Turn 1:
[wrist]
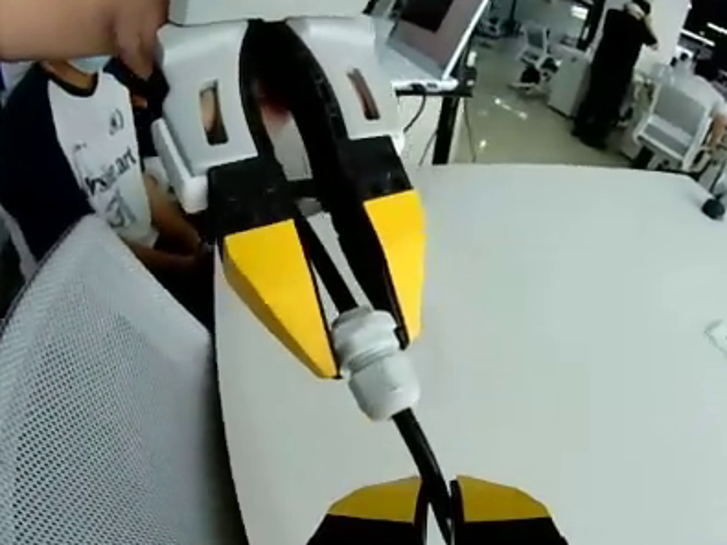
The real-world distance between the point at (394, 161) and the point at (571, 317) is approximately 348 mm.
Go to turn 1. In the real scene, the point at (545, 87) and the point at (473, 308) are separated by 4536 mm, point to point.
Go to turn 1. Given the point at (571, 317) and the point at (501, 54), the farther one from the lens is the point at (501, 54).
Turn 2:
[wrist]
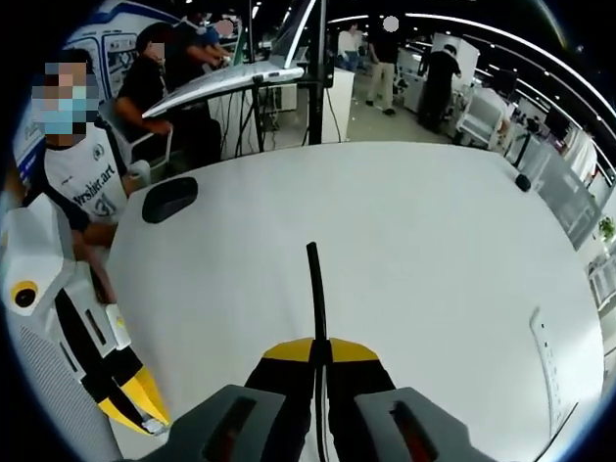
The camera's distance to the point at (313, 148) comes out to 370 mm.
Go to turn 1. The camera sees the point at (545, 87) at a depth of 3831 mm.
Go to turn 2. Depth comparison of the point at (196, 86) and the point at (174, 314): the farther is the point at (196, 86).
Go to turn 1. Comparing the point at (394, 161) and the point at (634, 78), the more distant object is the point at (634, 78).
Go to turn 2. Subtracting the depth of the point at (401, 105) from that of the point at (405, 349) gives -3120 mm.
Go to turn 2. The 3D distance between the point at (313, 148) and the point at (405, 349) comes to 352 mm.
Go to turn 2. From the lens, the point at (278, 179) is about 304 mm away.
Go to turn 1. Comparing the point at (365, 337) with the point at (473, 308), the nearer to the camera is the point at (365, 337).
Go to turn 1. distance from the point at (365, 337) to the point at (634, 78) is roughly 3905 mm
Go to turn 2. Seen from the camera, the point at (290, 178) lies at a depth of 305 mm.
